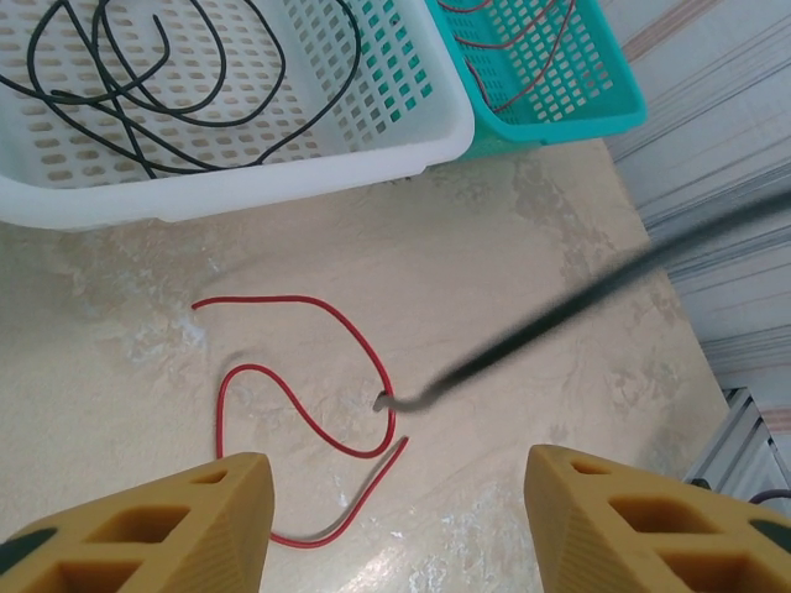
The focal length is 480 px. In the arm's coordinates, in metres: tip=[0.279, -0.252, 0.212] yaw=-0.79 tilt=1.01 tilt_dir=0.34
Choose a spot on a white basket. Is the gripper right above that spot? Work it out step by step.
White basket: at (402, 120)
Where the gripper would land: (177, 488)
Error right in the image ~ 0.085 m
Error up in the image ~ 0.227 m
Image right, in the arm's axes = (cos(yaw), sin(yaw)) = (cos(-0.79), sin(-0.79)) = (0.704, -0.710)
Image up, in the arm's axes = (-sin(yaw), cos(yaw)) = (0.710, 0.704)
Move = error right * image right + error up * image up = 0.085 * (0.704, -0.710) + 0.227 * (0.710, 0.704) = (0.221, 0.099) m
Target = tip + move = (0.279, -0.252) + (0.221, 0.099) = (0.500, -0.153) m
Distance to move = sqrt(0.221**2 + 0.099**2) = 0.242 m
Lined up (within 0.02 m)? 0.242 >= 0.02, so no
